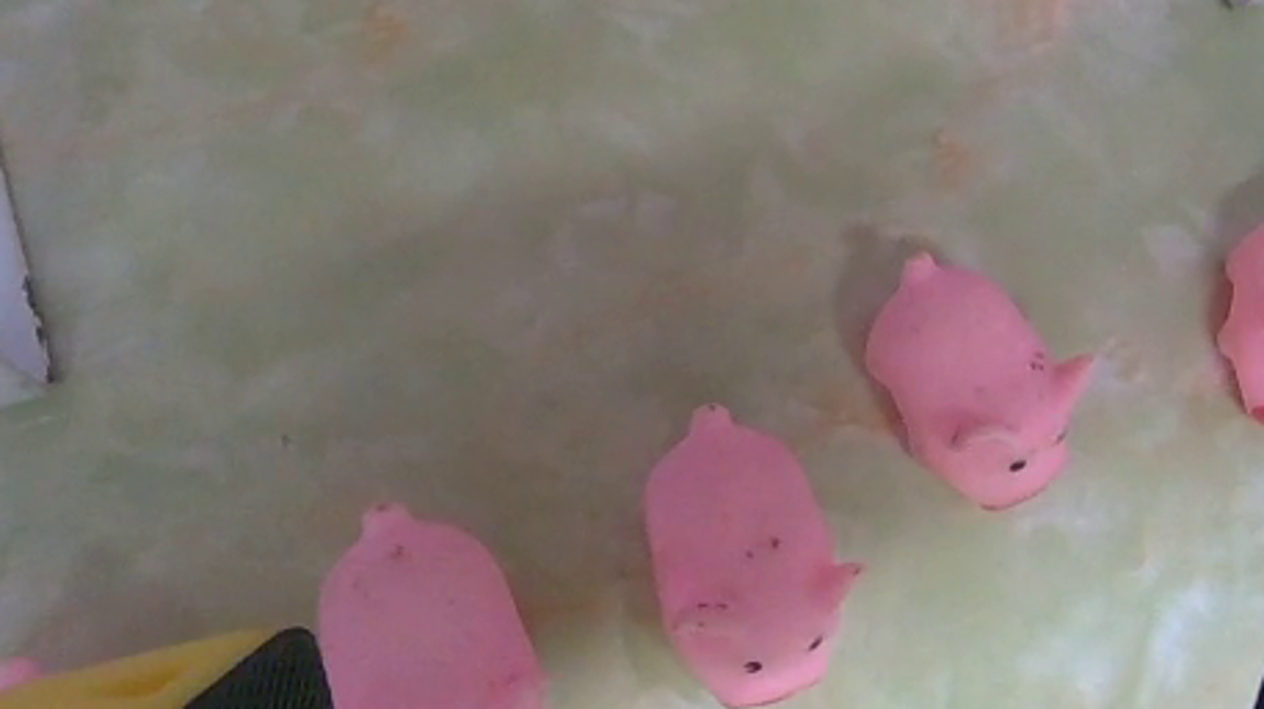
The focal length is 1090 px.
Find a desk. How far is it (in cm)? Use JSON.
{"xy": [456, 34], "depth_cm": 22.4}
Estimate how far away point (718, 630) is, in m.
0.170
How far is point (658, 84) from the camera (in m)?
0.231
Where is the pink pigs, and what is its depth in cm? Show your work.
Position in the image: (743, 572)
Opposite edges: (673, 447), (811, 682)
Size in the image = √((811 - 673)² + (682 - 447)²) = 273 px
True size ≈ 4.5 cm
Depth = focal length × true size / size in the image = 1090 × 4.5 / 273 = 18.0 cm
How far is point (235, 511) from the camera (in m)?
0.184
